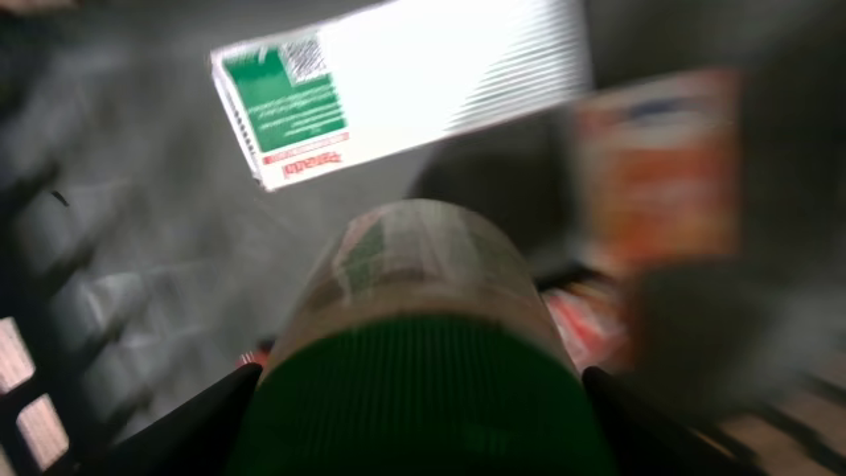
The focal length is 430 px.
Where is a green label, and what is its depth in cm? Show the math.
Pixel: (280, 77)
Edges: (270, 48), (301, 141)
Size in the image = sqrt((301 - 270)**2 + (141 - 48)**2) = 98 px
Actual size ~ 3.3 cm
Distance = focal length * actual size / size in the image = 430 * 3.3 / 98 = 14.5 cm
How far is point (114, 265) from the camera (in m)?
0.178
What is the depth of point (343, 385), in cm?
6.2
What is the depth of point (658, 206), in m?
0.169
